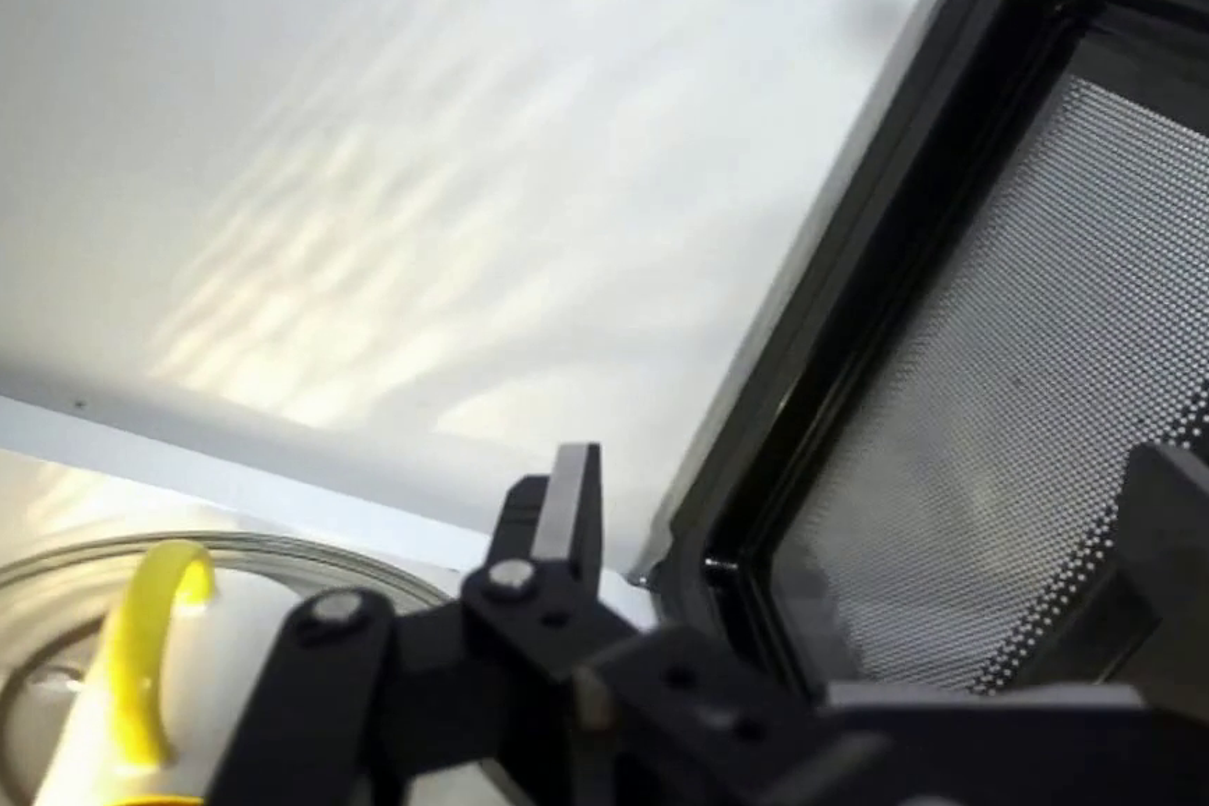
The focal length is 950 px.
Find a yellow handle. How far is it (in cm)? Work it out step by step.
Position in the image: (172, 579)
Endpoints: (120, 755), (177, 540)
Size in the image = √((177 − 120)² + (755 − 540)²) = 222 px
Real size ≈ 6.8 cm
Depth = focal length × real size ÷ size in the image = 950 × 6.8 ÷ 222 = 29.1 cm
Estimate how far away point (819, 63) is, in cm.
36.1
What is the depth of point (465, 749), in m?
0.112
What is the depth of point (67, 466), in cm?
33.6
